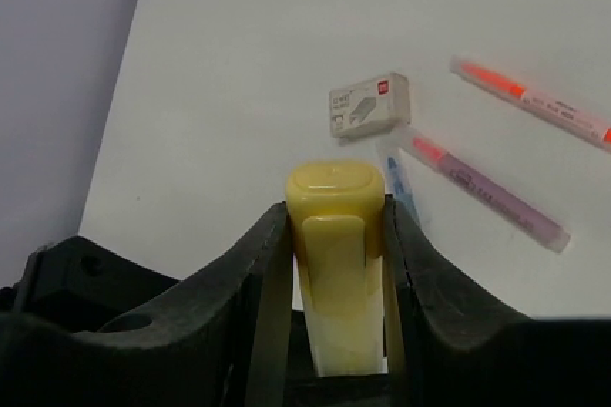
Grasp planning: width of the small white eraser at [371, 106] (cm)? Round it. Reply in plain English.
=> I'd put it at 3 cm.
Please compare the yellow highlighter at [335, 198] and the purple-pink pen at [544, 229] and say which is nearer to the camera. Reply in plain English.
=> The yellow highlighter is closer to the camera.
